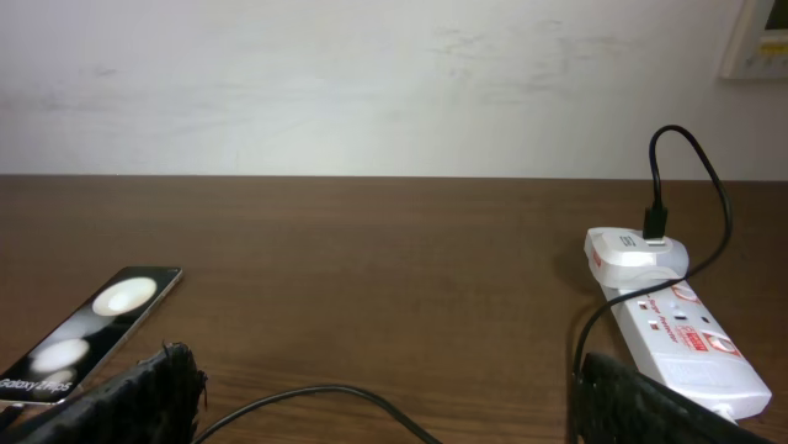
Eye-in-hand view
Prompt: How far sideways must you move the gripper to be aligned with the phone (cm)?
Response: 27.2 cm left

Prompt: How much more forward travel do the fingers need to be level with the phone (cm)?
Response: Roughly 16.4 cm

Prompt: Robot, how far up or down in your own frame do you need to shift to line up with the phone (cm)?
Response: 17.0 cm down

